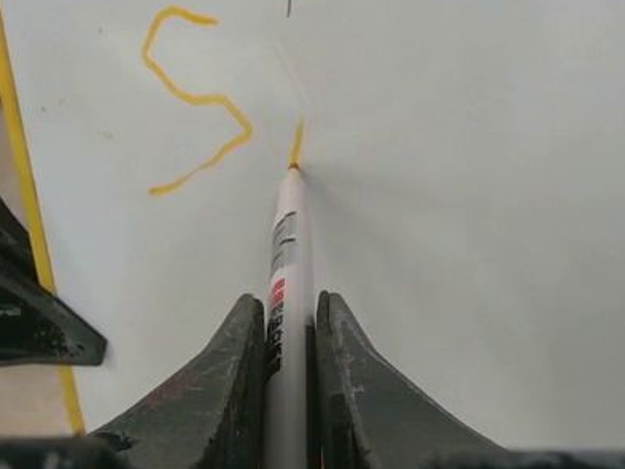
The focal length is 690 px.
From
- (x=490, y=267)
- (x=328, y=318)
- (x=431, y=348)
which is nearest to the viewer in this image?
(x=328, y=318)

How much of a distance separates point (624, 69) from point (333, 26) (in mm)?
79

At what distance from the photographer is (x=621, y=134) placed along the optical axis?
18.7 centimetres

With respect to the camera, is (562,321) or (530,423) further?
(530,423)

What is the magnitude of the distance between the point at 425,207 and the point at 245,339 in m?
0.113

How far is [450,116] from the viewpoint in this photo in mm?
197

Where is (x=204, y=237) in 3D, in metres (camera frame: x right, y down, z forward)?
(-0.037, 0.001, 0.239)

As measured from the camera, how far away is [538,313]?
227mm

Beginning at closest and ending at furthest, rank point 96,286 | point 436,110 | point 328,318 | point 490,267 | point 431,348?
point 328,318
point 436,110
point 490,267
point 431,348
point 96,286

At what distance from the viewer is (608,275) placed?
0.214 m

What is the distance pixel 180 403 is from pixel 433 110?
0.440ft

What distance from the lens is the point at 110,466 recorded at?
0.040m

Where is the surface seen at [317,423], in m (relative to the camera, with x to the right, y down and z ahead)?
(0.001, 0.030, 0.109)

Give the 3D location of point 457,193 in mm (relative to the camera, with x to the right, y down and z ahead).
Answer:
(44, -13, 209)

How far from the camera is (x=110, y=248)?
25.1 centimetres

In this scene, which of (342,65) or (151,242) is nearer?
(342,65)

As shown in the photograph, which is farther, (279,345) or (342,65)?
(342,65)

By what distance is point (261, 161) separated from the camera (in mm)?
219

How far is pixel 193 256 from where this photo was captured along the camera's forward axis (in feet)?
0.799

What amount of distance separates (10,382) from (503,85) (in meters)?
0.306

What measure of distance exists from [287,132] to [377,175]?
3.1 centimetres

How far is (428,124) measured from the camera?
0.654 feet

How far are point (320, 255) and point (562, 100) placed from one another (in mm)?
90
